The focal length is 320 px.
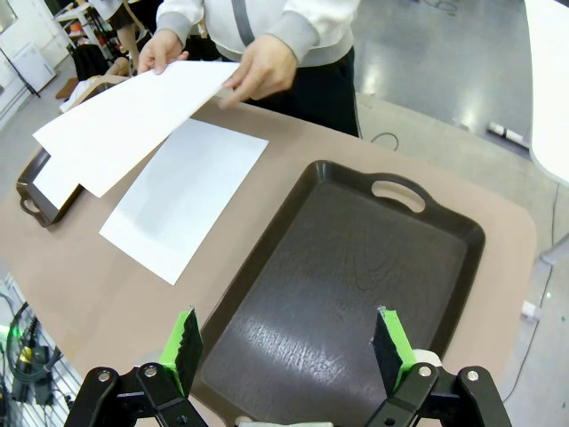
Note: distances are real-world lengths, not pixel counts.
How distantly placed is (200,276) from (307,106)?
530mm

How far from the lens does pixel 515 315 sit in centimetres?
35.6

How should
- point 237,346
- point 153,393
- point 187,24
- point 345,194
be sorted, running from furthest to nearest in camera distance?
point 187,24 → point 345,194 → point 237,346 → point 153,393

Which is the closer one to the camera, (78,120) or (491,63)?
(78,120)

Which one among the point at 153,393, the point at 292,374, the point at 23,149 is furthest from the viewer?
the point at 23,149

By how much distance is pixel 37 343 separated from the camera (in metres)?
0.60

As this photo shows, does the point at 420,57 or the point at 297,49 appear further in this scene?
the point at 420,57

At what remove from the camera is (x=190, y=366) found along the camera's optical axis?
0.12 m

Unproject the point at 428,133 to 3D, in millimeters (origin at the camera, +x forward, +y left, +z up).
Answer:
(1644, -804, 500)

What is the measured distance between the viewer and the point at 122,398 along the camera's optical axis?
0.09 metres

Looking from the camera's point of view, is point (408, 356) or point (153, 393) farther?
point (408, 356)

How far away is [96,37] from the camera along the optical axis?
2.25 meters

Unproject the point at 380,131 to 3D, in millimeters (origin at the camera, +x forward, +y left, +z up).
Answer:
(1694, -533, 510)

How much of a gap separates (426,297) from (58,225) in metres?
0.71

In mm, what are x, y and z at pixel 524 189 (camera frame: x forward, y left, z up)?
(1387, -1296, 181)

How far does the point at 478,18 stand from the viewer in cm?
215.7

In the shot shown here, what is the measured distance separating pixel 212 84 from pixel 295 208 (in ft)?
0.74

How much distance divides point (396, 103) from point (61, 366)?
6.563 ft

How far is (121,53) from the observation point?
2365mm

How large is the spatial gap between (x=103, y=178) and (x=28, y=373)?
2.068ft

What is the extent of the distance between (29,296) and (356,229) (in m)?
0.65

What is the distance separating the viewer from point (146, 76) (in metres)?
0.51

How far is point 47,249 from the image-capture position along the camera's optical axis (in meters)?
0.55
